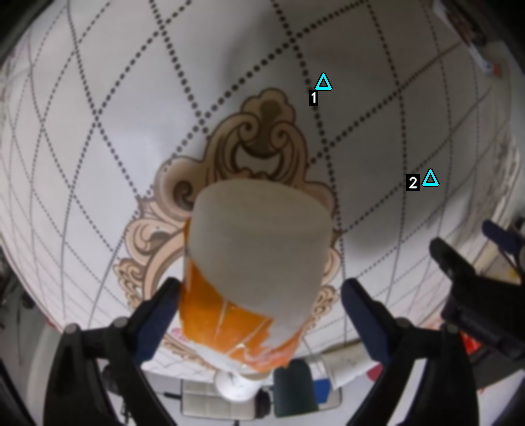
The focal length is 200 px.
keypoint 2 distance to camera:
10.9 cm
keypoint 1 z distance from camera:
7.7 cm
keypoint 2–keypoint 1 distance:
10.9 cm
